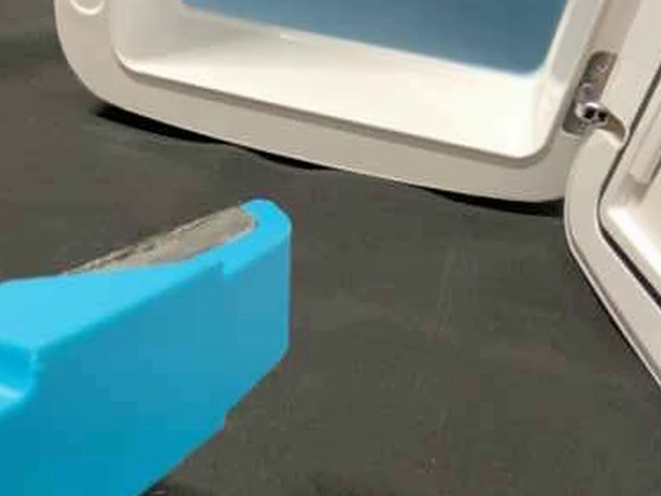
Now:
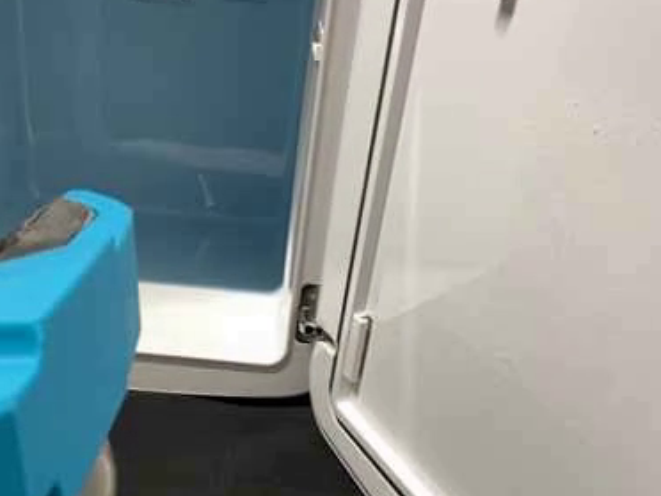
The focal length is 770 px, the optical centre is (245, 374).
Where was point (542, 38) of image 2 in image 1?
out of view
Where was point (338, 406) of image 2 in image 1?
[609, 214]
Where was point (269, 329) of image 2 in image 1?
[519, 117]
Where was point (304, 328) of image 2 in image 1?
[583, 109]
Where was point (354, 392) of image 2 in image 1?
[637, 198]
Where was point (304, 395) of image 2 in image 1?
[556, 201]
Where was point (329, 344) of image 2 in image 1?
[616, 132]
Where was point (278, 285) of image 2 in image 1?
[536, 66]
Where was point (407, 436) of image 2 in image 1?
out of view
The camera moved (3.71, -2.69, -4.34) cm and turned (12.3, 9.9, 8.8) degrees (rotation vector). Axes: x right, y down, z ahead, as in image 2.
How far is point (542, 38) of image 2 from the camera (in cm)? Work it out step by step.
In image 1: out of view, so can't triangulate
Estimated depth: about 24.3 cm
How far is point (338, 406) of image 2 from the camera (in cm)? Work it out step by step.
In image 1: (609, 214)
Lens distortion: small
Without the rotation = (609, 214) rotated by (-12.3, -9.9, -8.8) degrees = (436, 346)
Disparity in x = 436 - 338 = 98 px
Pixels from centre = 436 - 245 = 191 px
Depth = (focal length * move right - pixels from centre * move ahead) / disparity = (770 * 3.71 - 191 * (-4.34)) / 98 = (2856.7 - (-828.94)) / 98 = 3685.64 / 98 = 37.6 cm
